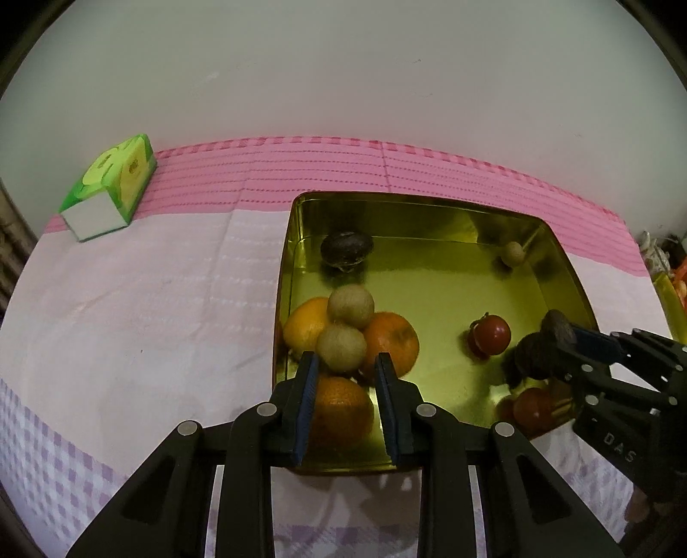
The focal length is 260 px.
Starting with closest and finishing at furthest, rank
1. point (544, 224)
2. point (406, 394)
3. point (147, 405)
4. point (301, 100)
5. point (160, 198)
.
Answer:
point (406, 394)
point (147, 405)
point (544, 224)
point (160, 198)
point (301, 100)

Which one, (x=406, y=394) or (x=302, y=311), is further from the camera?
(x=302, y=311)

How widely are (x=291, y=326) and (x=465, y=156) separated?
0.356 meters

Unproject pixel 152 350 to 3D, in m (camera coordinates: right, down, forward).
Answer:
(-0.144, 0.045, 0.156)

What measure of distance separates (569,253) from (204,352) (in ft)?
1.345

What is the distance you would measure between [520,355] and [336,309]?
0.136m

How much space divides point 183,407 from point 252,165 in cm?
26.5

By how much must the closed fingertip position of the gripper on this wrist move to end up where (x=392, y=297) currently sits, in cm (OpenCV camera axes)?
(3.6, -2.9, 6.6)

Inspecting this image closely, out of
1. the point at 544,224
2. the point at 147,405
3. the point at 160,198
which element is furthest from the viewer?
the point at 160,198

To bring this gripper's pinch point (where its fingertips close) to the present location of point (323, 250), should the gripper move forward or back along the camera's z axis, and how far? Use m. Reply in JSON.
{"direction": "forward", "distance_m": 0.061}

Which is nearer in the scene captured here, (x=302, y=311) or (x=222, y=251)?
(x=302, y=311)

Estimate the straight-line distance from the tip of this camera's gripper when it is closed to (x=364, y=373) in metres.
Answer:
0.017

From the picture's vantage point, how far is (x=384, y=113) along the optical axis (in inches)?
11.33

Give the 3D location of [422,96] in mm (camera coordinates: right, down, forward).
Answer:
(100, -249, 262)

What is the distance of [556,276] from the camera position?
18.8 cm

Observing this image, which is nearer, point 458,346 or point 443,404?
point 443,404

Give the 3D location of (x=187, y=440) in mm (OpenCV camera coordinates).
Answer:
(-47, 45, 59)

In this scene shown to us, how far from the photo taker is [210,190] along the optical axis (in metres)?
0.253

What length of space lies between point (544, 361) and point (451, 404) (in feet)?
0.226

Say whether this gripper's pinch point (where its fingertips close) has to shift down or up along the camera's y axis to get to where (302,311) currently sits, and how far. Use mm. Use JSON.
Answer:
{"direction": "up", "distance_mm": 23}

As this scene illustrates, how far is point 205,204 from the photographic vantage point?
9.48 inches

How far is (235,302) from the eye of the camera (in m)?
0.184

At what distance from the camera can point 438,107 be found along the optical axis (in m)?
0.273

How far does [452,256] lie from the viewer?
0.734 feet

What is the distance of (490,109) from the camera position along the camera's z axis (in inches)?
10.15

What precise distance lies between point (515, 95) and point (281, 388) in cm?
42.2

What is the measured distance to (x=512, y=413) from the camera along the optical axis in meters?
0.150
